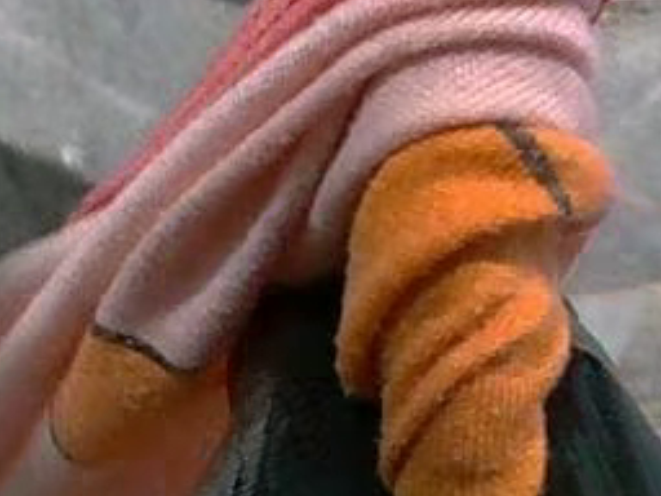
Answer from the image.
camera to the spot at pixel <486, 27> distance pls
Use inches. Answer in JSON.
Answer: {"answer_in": 2.7}
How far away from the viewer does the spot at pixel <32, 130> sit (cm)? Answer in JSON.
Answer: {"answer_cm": 81.2}
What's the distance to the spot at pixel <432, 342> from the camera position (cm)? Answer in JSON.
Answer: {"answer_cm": 6.0}
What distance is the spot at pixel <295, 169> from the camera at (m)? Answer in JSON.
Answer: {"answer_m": 0.075}
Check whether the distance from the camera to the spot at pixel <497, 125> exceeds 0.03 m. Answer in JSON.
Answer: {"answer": true}
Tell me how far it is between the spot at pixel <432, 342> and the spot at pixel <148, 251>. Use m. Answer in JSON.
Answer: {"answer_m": 0.030}
